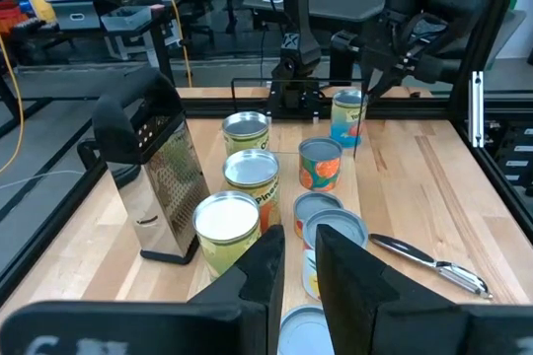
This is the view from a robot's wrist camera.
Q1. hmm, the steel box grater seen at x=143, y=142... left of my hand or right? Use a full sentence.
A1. For alignment with the steel box grater seen at x=143, y=142, the direction of travel is left.

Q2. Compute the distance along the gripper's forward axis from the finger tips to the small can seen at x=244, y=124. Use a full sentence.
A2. Counting only the direction the gripper points, the small can seen at x=244, y=124 is ahead of the jaw tips by 14.4 inches.

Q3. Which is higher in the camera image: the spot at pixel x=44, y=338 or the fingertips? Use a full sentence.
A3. In the camera image, the fingertips appear higher than the spot at pixel x=44, y=338.

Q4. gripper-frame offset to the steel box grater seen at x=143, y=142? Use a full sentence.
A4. It's 5.8 inches left, 1.0 inches down and 9.7 inches forward in the gripper's frame.

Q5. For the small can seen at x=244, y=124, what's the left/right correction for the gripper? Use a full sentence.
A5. Laterally, the small can seen at x=244, y=124 lies away from the gripper tips by 1.8 inches left.

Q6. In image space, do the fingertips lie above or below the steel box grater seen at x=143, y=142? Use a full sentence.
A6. The fingertips appear below the steel box grater seen at x=143, y=142 in the picture.

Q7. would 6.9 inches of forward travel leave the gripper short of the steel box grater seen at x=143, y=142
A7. Yes.

